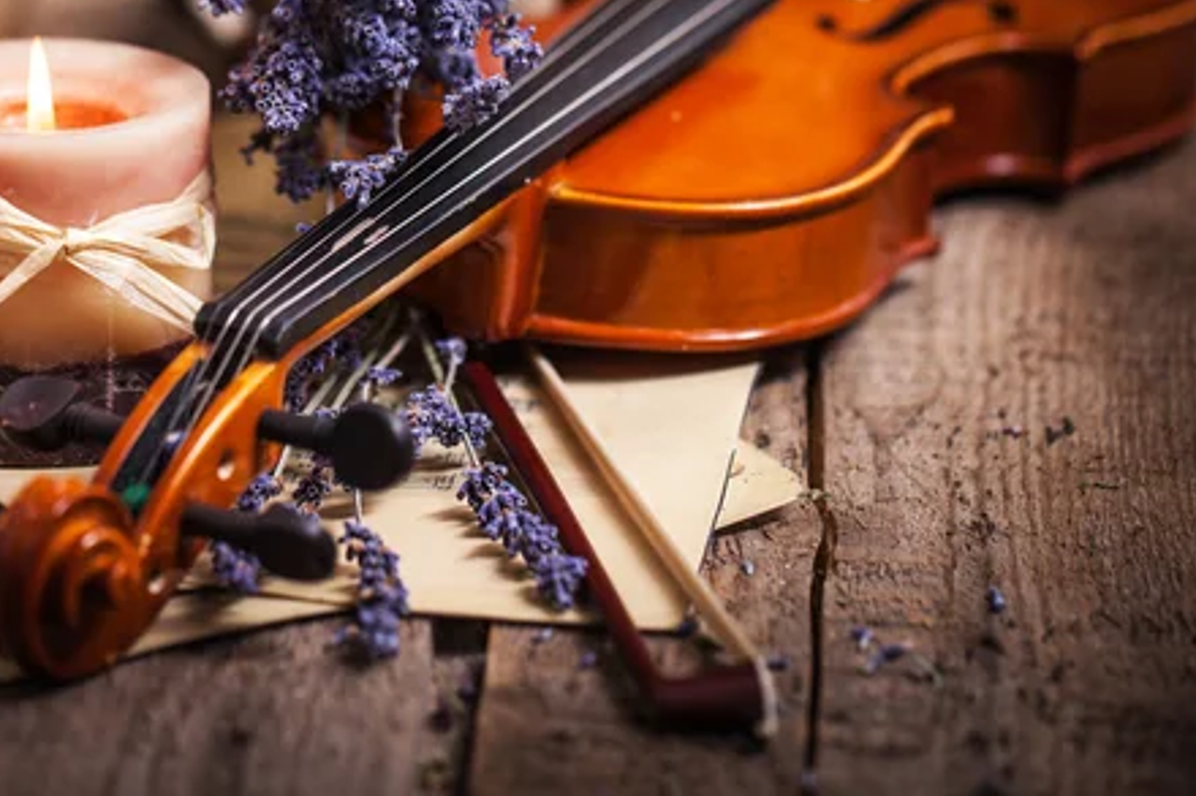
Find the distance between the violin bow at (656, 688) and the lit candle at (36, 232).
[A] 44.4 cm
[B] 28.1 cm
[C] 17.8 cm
[C] 17.8 cm

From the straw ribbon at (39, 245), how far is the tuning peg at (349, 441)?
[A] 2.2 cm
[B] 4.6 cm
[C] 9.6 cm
[C] 9.6 cm

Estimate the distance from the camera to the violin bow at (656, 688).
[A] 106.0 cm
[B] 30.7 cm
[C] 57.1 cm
[C] 57.1 cm

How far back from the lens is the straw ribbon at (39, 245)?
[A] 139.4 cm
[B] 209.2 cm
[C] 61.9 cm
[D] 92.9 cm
[C] 61.9 cm

